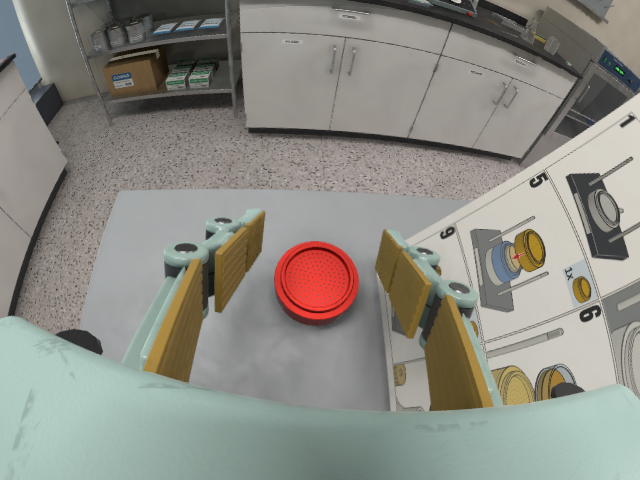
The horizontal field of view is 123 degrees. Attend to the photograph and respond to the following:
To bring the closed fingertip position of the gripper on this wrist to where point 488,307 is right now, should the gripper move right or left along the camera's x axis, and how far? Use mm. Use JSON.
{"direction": "right", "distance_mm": 119}

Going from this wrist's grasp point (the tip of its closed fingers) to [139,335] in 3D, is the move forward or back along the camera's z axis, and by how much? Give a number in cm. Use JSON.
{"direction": "back", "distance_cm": 12.3}

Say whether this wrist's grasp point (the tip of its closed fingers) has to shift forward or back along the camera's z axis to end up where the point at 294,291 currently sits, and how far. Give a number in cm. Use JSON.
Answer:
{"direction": "forward", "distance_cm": 5.4}

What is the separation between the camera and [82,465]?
15mm

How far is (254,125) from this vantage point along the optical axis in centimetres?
147.3

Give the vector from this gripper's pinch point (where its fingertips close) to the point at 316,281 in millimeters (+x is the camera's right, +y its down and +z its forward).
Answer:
(-4, 30, 61)

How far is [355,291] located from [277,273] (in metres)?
0.07

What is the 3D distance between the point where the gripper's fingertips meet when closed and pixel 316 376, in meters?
0.12

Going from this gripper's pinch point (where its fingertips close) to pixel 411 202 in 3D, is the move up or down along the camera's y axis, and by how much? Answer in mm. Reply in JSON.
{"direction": "up", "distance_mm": 53}

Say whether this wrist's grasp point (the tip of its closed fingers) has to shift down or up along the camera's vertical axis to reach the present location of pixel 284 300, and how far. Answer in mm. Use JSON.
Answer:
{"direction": "down", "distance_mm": 45}

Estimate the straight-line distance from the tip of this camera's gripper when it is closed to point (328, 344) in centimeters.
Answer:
10.3

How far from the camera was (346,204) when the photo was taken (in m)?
0.34

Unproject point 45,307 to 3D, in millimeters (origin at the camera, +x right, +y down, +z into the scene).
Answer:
(-1286, 316, 953)

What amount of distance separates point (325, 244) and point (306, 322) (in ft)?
0.24

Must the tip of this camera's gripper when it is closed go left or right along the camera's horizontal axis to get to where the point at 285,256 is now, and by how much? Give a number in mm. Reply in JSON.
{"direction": "left", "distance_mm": 32}

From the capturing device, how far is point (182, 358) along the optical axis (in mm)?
84

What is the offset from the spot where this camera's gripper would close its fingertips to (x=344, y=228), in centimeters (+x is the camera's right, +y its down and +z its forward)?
(2.5, -1.9, 12.0)

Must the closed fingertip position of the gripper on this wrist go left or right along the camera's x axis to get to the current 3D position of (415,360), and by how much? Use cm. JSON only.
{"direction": "right", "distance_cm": 7.7}

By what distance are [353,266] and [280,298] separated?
0.07 meters

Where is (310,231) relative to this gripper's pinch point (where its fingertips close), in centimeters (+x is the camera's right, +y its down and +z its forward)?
(-1.1, -1.6, 11.3)
